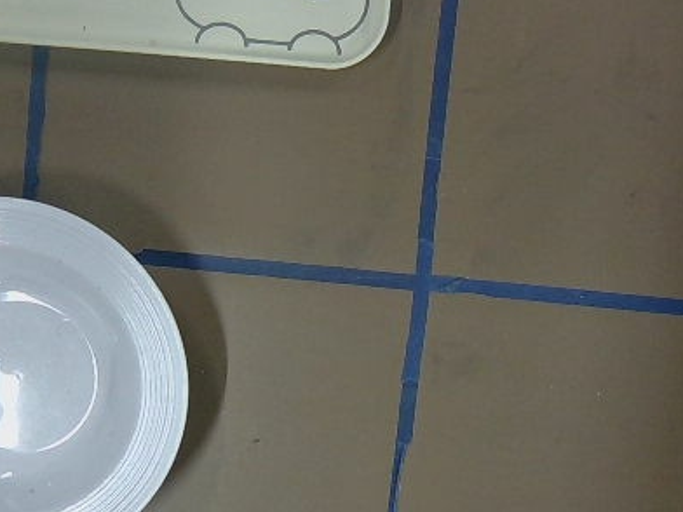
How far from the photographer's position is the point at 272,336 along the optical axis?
0.506 metres

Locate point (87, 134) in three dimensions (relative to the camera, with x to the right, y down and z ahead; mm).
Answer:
(-155, -74, 502)

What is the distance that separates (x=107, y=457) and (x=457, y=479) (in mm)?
217

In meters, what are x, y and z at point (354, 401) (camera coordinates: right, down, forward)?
(0.008, 0.092, 0.506)

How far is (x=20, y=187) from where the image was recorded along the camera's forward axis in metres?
0.505

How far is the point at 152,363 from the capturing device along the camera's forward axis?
47.9 centimetres

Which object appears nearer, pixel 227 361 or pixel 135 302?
pixel 135 302

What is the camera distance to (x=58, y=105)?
0.502 metres

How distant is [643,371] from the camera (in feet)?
1.647

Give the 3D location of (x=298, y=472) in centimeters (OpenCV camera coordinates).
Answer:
(-2.7, 13.8, 50.9)

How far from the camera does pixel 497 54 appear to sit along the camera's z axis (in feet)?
1.624

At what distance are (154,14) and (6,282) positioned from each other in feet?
0.603

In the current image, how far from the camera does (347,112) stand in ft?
1.635

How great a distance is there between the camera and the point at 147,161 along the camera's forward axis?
50.2 cm

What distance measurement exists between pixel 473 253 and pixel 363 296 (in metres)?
0.073

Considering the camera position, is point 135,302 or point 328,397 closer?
point 135,302

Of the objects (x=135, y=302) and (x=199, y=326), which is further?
(x=199, y=326)

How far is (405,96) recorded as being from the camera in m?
0.497

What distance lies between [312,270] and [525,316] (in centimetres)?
13.5

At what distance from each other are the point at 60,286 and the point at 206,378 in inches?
4.09

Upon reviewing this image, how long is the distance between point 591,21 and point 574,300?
0.170 meters
